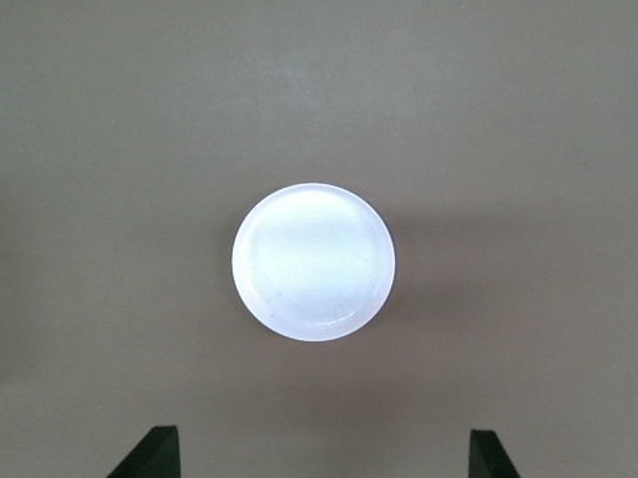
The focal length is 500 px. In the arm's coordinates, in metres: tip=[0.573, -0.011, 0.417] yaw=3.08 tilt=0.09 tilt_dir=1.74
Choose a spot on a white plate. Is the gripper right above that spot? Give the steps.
White plate: at (313, 252)
Going straight down, the gripper lands at: (340, 240)
Offset right in the image ≈ -0.031 m
Offset up in the image ≈ -0.014 m
Image right, in the arm's axes = (cos(yaw), sin(yaw)) = (cos(3.08), sin(3.08)) = (-0.998, 0.062)
Image up, in the arm's axes = (-sin(yaw), cos(yaw)) = (-0.062, -0.998)
Move = offset right * image right + offset up * image up = -0.031 * (-0.998, 0.062) + (-0.014) * (-0.062, -0.998) = (0.032, 0.012) m
New position = tip + move = (0.573, -0.011) + (0.032, 0.012) = (0.605, 0.001) m
Distance to move = sqrt(0.032^2 + 0.012^2) = 0.034 m
Lined up (within 0.02 m)? 0.034 >= 0.02, so no
